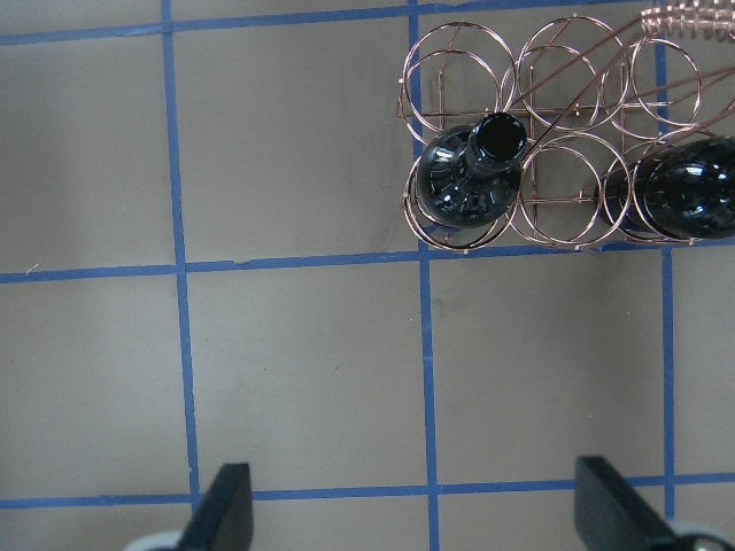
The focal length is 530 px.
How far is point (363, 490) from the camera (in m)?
0.54
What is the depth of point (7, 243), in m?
0.54
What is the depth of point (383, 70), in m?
0.52
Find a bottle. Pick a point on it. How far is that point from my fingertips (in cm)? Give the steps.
Where the fingertips would meet: pixel (410, 471), depth ~ 16.0 cm
Bottle: pixel (480, 198), depth ~ 34.5 cm
Forward = object depth - fingertip depth = 34.5 - 16.0 = 18.5 cm
Right of the fingertips ~ 5.8 cm
Down from the fingertips ~ -10.8 cm
Distance = sqrt(forward**2 + right**2 + down**2) = sqrt(18.5**2 + 5.8**2 + (-10.8)**2) = 22.2 cm
